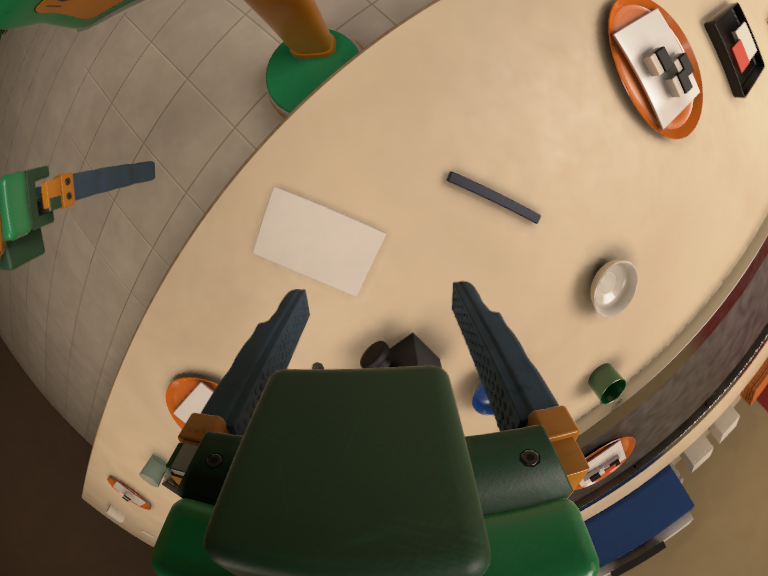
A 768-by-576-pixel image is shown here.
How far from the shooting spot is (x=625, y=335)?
465mm

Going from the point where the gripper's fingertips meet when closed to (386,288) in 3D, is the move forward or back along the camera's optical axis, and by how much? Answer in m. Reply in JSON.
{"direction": "forward", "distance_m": 0.253}

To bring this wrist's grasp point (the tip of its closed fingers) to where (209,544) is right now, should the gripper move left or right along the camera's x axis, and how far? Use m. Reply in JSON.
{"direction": "left", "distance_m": 0.016}

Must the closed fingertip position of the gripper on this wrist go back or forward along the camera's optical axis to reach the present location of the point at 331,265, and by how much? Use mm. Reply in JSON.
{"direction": "forward", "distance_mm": 233}

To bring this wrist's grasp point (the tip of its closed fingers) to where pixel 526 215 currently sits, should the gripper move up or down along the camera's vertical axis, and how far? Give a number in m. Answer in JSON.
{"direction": "up", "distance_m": 0.102}

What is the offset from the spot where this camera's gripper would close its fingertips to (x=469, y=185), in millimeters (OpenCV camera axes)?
(108, -133, 183)

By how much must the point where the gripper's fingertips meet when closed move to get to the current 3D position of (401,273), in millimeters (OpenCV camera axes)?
(26, -26, 244)

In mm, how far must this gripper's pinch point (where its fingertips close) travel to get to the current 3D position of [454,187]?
254

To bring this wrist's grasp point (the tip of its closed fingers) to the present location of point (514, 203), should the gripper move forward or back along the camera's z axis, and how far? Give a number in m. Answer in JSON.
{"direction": "forward", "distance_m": 0.191}

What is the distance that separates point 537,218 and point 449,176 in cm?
13.5

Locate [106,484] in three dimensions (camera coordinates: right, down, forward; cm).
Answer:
(-148.5, 105.2, 88.7)

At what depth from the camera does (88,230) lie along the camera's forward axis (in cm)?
124.0

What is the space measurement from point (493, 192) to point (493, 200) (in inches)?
0.41

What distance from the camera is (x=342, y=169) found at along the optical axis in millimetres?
355

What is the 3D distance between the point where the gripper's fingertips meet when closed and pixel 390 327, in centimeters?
28.4

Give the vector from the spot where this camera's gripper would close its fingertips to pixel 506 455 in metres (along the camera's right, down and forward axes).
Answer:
(0.028, 0.028, -0.116)

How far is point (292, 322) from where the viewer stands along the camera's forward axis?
0.139 m

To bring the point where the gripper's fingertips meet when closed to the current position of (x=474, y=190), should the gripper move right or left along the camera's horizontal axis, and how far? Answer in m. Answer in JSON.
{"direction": "right", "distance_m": 0.115}

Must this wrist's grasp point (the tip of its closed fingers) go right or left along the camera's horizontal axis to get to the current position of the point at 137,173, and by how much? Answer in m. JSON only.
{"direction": "left", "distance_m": 0.201}
